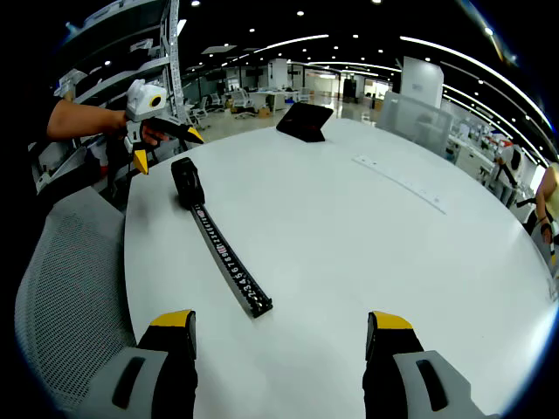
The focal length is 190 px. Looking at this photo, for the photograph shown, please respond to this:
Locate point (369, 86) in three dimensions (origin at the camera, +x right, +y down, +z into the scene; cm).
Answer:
(282.4, -435.1, 425.7)

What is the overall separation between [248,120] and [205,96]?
2249mm

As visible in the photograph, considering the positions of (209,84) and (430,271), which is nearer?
(430,271)

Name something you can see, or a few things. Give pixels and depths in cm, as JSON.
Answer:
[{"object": "case", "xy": [186, 179], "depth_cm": 29.8}, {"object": "blade", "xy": [229, 262], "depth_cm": 21.9}]

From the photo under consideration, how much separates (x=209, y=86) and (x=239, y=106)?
1.890 meters

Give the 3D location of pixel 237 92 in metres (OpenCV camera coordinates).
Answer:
(-1.080, -3.133, 3.555)

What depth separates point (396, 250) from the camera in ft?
0.772

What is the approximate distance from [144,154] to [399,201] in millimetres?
482

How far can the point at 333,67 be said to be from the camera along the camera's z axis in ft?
14.012

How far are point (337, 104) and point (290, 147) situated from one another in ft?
16.924

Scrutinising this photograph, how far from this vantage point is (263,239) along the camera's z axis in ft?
0.850

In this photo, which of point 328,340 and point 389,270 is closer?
point 328,340

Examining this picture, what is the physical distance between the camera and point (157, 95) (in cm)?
22.4

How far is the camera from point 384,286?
0.196 meters

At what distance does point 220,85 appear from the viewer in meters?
4.304

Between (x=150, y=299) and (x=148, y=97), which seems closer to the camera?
(x=150, y=299)

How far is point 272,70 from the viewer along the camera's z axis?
13.437 feet

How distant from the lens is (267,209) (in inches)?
12.05
